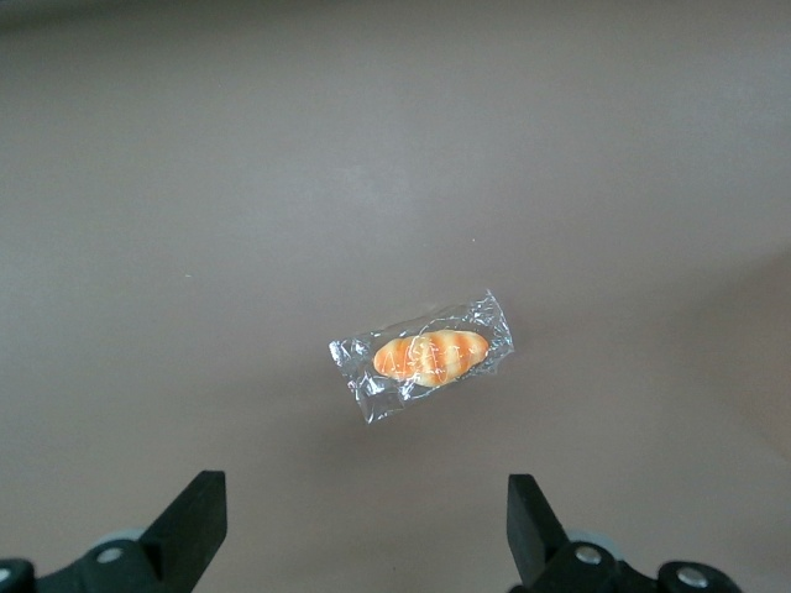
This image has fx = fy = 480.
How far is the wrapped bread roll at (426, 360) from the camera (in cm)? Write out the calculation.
Actual span ≈ 13.3 cm
Edges: (377, 370), (488, 349)
Apparent span = √((488 − 377)² + (370 − 349)²) = 113 px
Depth = focal length × actual span ÷ apparent span = 480 × 13.3 ÷ 113 = 56.5 cm
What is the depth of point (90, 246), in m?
0.54
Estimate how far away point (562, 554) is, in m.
0.10
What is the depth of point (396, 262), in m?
0.56
